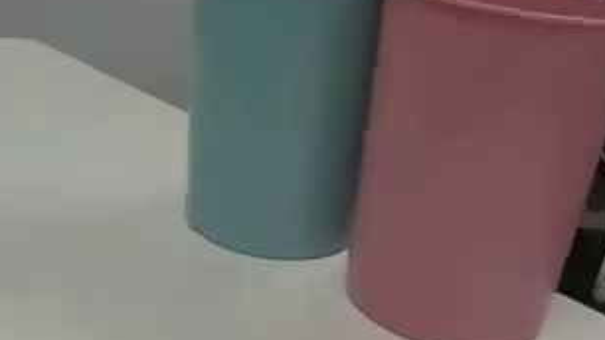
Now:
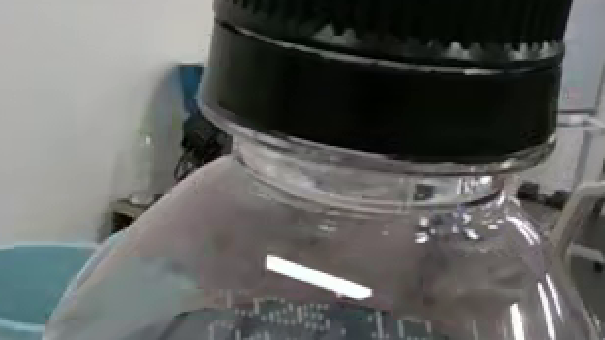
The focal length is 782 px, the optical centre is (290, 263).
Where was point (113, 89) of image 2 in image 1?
out of view
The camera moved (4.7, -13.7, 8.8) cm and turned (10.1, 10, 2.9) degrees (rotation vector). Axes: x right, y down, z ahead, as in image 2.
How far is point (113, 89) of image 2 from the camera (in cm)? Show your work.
Same point in image 1: out of view, so can't triangulate
Depth by eye ~ 194.8 cm
